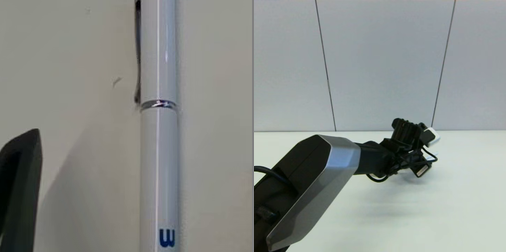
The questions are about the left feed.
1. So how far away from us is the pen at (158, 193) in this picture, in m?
Looks like 0.121 metres.
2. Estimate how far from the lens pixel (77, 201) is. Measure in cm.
It's roughly 12.9 centimetres from the lens.
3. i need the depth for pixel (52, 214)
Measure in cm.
Close to 13.0 centimetres.
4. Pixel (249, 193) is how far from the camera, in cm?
11.9 centimetres or so.
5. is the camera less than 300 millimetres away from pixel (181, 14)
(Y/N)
Y
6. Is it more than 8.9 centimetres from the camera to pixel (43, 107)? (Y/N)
Y
